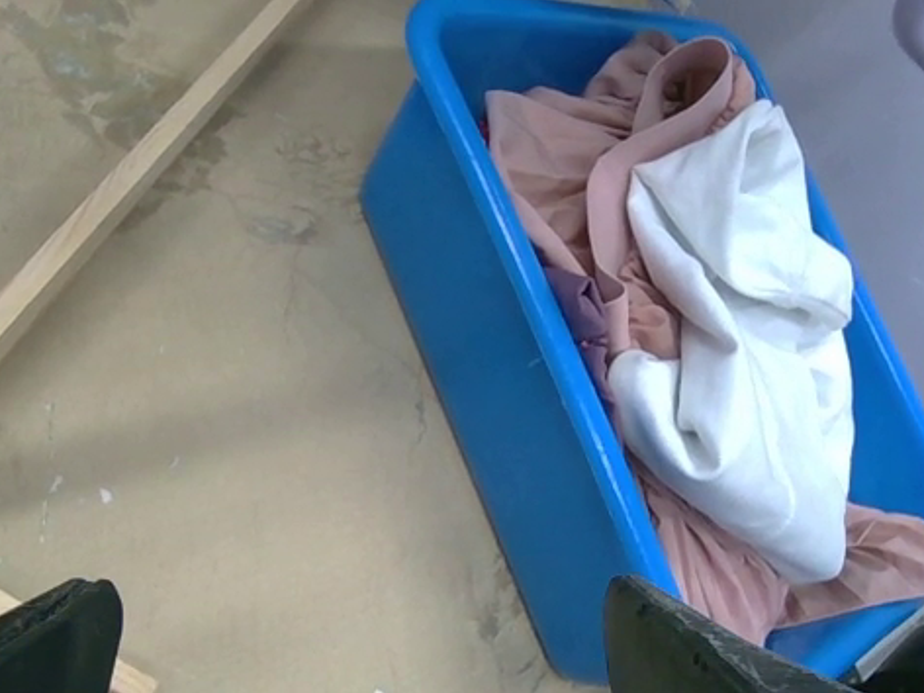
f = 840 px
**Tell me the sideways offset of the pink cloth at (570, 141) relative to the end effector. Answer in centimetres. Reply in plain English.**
The sideways correction needed to align the end effector with the pink cloth is 10.1 cm to the right.

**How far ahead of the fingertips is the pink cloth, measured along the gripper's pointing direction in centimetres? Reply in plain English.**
The axial distance from the jaws to the pink cloth is 35.9 cm.

